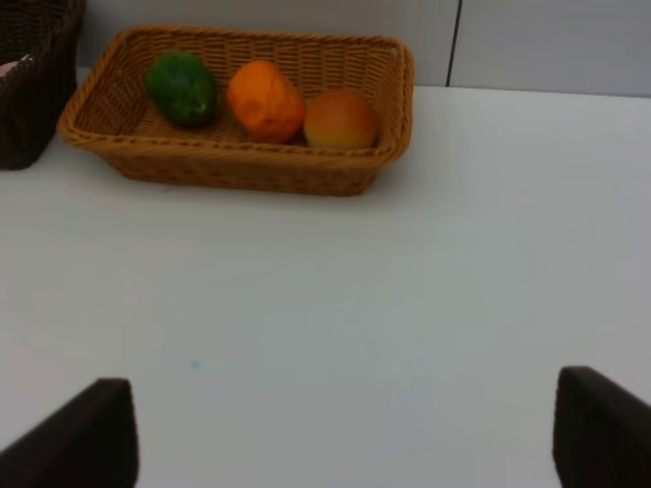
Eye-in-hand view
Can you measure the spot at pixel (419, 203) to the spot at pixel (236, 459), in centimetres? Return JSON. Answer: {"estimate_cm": 24.7}
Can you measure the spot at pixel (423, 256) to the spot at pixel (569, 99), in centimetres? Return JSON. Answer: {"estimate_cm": 25.9}
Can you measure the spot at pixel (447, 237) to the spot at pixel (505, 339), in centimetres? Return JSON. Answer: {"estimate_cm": 9.7}
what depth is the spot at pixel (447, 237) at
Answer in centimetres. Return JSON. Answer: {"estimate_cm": 46.7}
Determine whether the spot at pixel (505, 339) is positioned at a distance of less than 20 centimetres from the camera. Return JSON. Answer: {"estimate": false}
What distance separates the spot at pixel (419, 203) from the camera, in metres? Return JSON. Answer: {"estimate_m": 0.494}
